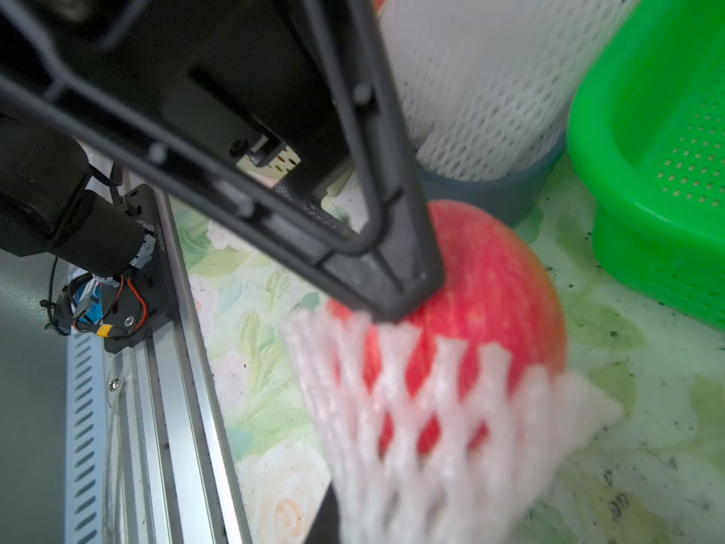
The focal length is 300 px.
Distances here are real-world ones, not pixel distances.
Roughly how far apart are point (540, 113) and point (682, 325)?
0.139 metres

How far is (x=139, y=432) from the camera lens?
0.244m

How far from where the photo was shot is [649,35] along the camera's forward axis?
0.144 metres

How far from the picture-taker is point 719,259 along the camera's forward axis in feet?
0.310

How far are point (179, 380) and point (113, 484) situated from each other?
0.077m

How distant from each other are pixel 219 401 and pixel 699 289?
0.296 meters

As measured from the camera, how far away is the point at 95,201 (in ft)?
0.931

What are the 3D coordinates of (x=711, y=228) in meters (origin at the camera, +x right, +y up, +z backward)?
(0.114, 0.013, -0.094)

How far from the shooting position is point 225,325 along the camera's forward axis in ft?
0.868

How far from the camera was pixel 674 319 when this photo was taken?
166 millimetres

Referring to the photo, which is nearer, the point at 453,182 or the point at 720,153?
the point at 453,182

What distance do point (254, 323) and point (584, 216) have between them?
261 mm

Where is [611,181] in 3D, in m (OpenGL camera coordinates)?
(0.094, 0.032, -0.112)

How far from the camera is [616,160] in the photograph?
0.115 m

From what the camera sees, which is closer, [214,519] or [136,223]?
[214,519]

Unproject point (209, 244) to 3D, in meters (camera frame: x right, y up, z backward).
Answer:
(-0.153, 0.025, -0.317)

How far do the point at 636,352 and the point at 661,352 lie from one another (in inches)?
0.48

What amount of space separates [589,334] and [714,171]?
0.138 metres

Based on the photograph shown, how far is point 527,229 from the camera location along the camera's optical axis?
0.709ft

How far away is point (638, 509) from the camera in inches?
5.38

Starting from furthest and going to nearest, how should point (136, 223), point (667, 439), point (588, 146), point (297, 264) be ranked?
point (136, 223) > point (667, 439) > point (588, 146) > point (297, 264)

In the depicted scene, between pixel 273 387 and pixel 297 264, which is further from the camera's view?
pixel 273 387

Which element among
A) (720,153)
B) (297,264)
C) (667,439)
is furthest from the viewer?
(720,153)
